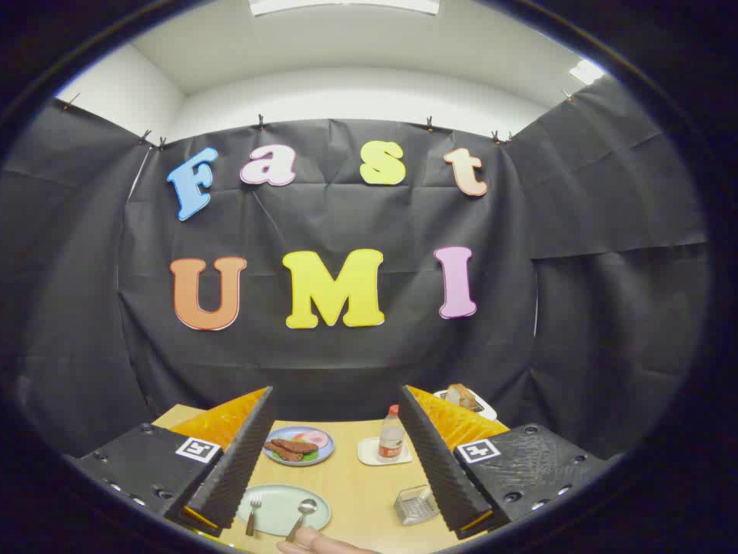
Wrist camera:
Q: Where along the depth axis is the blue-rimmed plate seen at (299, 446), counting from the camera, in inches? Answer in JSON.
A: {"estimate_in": 19}
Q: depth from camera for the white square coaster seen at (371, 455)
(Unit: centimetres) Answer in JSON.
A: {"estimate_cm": 49}
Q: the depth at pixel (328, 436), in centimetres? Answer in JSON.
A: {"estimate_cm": 57}
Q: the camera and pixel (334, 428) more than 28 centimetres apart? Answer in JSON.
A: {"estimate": true}
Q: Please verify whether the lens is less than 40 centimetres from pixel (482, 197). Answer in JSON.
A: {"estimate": false}
